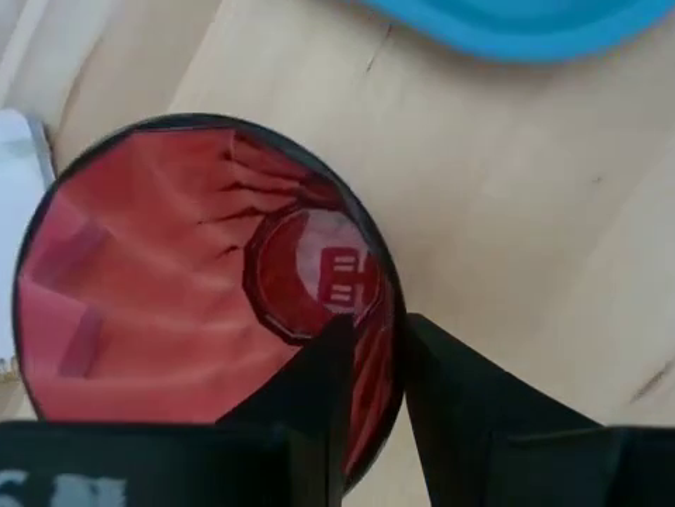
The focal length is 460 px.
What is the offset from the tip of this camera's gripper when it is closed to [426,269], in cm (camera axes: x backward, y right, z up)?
(-8.2, 2.9, 1.3)

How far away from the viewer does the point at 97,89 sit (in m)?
0.218

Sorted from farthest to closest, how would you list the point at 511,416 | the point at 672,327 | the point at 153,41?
1. the point at 153,41
2. the point at 672,327
3. the point at 511,416

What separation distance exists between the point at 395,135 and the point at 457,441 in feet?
0.475

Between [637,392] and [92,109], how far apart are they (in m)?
0.270

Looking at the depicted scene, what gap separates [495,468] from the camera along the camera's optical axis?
56mm

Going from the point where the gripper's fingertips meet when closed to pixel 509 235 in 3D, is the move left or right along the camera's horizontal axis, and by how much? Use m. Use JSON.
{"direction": "right", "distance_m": 0.060}

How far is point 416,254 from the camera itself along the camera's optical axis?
0.192 meters

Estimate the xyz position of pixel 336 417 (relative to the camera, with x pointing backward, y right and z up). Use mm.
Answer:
(-68, 0, -25)

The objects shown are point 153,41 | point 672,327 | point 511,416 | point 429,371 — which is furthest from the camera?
point 153,41

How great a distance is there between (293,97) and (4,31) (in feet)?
0.515

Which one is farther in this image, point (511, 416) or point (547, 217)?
point (547, 217)

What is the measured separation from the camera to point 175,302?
12.7 centimetres

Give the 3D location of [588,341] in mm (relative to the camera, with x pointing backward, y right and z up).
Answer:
(-179, 99, -35)

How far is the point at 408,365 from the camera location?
3.69 inches

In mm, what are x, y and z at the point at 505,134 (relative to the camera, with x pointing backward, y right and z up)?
(-181, 66, 47)

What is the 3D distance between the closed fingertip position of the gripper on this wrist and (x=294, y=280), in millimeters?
32

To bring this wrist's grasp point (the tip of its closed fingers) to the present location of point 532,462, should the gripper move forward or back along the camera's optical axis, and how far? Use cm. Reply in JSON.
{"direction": "back", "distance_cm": 6.1}

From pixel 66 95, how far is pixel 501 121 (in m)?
0.204

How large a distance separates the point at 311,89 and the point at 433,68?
5.2 cm

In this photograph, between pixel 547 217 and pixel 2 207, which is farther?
pixel 2 207

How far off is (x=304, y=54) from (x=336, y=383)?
16.5cm

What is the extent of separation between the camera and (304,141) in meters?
0.199

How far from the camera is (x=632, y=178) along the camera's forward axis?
0.172 m

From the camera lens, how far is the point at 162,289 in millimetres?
127

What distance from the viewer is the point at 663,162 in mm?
170
